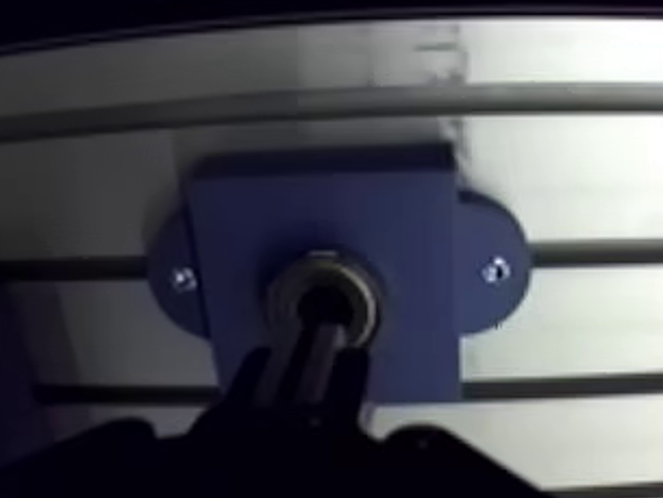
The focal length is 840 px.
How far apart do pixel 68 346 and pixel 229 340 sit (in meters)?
0.08

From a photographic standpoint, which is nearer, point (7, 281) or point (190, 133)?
point (190, 133)

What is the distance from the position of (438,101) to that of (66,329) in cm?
15.0

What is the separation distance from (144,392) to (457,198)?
0.470 feet

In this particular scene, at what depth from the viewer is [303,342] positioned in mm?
168

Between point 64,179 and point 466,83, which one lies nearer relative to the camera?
point 466,83

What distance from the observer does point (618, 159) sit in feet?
0.78

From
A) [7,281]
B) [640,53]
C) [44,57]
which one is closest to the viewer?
[640,53]

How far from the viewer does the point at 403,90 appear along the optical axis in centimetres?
24.1

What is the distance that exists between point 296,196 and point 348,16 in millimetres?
56

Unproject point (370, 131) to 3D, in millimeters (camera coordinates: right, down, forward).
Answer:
(11, -34, 242)

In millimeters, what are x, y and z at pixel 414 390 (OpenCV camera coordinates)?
(24, 42, 246)

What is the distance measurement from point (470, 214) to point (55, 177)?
0.435 feet

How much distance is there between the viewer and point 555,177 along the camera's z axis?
0.24 m

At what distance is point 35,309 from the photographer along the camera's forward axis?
0.28m

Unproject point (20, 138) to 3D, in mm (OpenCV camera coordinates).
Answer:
(-103, -36, 259)

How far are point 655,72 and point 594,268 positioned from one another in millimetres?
65

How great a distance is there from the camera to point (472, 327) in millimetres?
251

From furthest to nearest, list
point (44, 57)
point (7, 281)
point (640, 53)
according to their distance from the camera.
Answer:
1. point (7, 281)
2. point (44, 57)
3. point (640, 53)

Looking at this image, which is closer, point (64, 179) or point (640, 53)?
point (640, 53)

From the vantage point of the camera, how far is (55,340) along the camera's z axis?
28.6 cm

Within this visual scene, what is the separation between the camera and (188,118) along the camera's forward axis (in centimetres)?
25.3

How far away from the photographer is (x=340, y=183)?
8.86 inches
